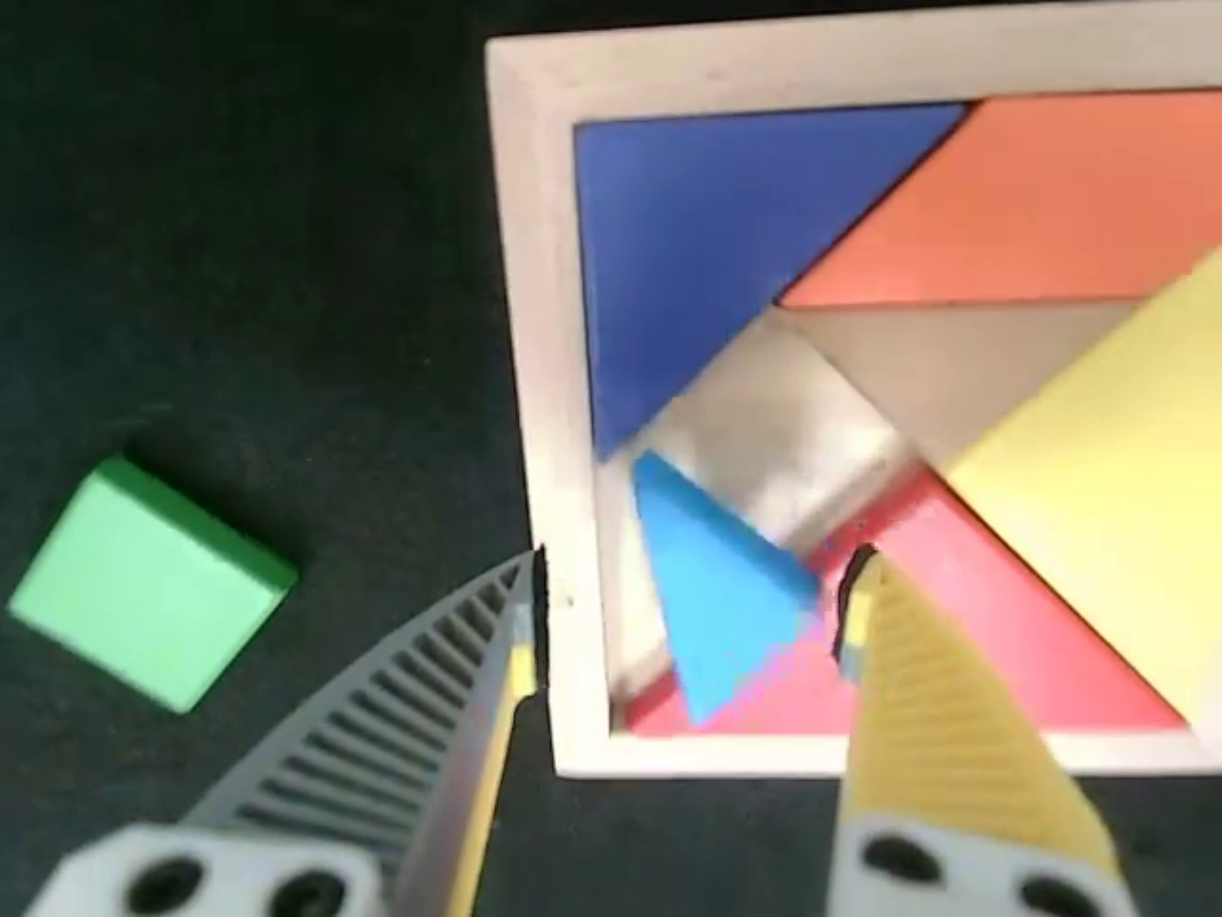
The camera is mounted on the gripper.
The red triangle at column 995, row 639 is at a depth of 0.14 meters.
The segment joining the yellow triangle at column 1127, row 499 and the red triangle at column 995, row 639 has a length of 0.03 meters.
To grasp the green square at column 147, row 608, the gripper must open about 0.04 meters.
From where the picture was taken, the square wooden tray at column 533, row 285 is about 0.12 meters away.
